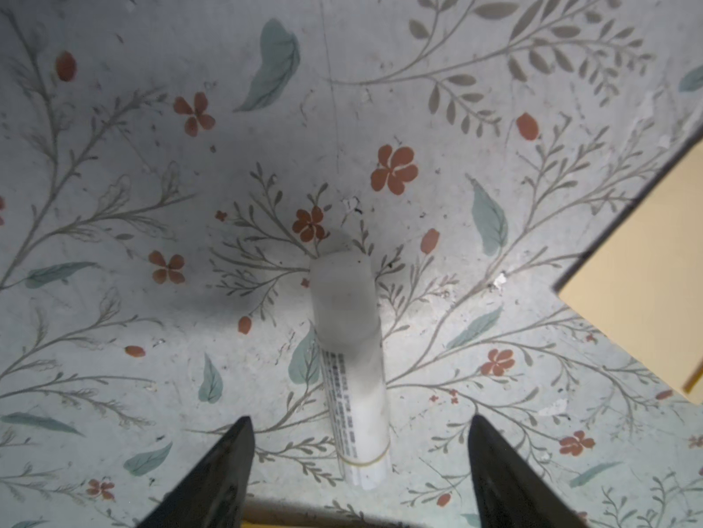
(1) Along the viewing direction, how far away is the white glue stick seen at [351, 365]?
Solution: 105 millimeters.
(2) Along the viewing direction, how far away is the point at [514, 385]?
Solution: 141 millimeters.
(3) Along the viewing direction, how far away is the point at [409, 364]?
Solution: 135 millimeters.
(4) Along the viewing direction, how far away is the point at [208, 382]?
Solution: 137 millimeters.
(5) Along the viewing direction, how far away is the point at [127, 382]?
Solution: 136 millimeters.
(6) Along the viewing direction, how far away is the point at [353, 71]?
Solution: 95 millimeters.
